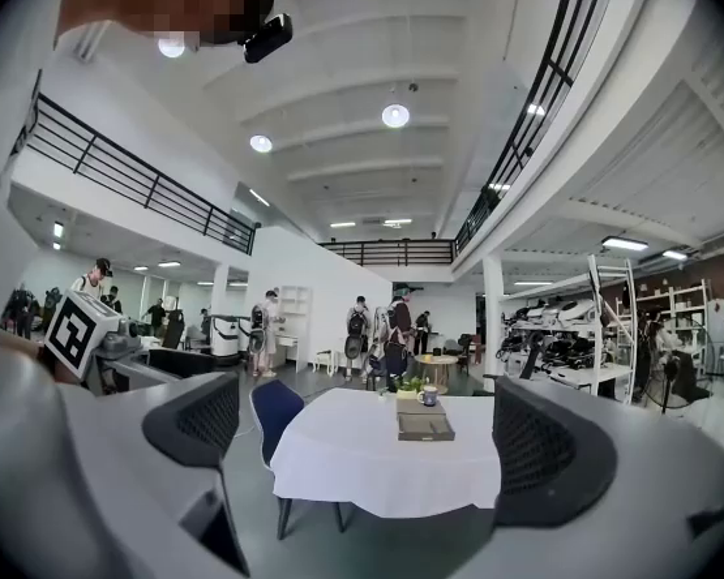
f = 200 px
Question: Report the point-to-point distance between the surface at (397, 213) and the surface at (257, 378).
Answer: 7.97 meters

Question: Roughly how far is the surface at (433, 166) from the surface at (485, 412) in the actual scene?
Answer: 6.89 meters

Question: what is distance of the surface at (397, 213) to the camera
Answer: 8.35 meters

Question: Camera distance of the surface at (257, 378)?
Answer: 3.27 meters

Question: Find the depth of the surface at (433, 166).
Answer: 5.64 meters

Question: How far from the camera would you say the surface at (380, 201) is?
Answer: 7.66 meters

